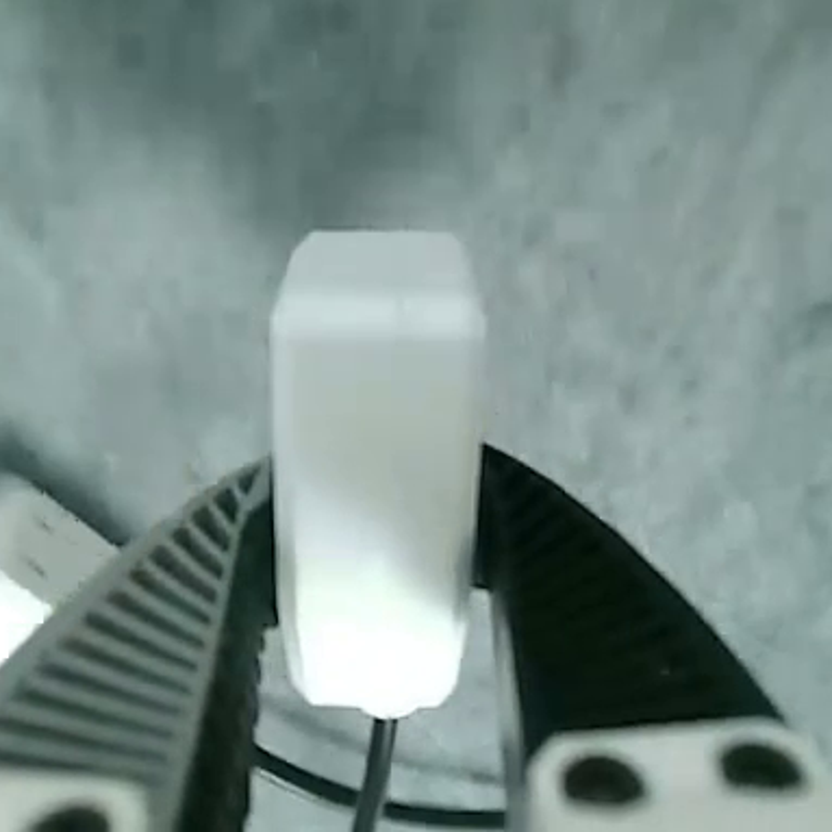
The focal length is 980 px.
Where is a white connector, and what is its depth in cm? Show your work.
Position in the image: (379, 366)
Edge pixels: (272, 475), (478, 475)
Size in the image = 478 − 272 = 206 px
Actual size ≈ 2.2 cm
Depth = focal length × actual size ÷ size in the image = 980 × 2.2 ÷ 206 = 10.5 cm
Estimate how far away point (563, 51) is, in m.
0.169
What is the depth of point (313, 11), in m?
0.167
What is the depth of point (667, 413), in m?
0.197
